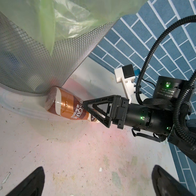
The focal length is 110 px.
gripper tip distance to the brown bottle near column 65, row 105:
18.2 centimetres.
